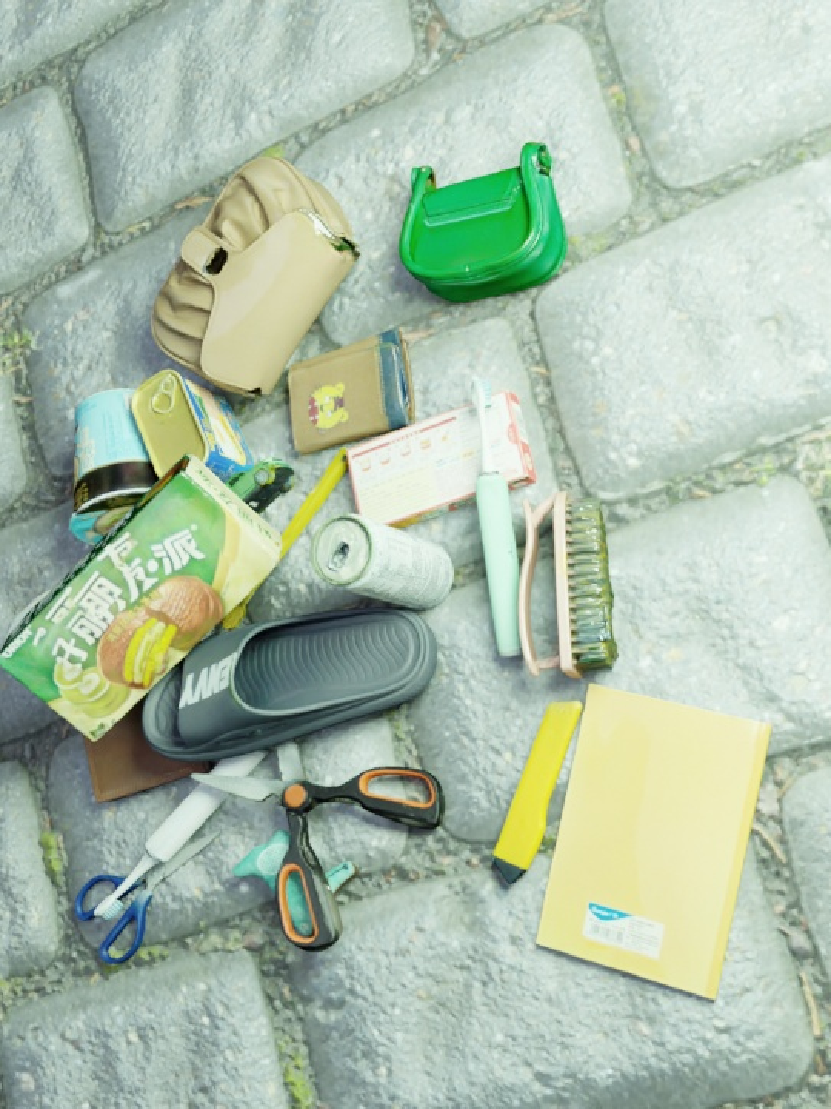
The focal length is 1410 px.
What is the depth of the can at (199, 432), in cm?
126.8
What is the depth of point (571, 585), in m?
1.065
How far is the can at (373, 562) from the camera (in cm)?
112.5
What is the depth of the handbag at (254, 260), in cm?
125.3
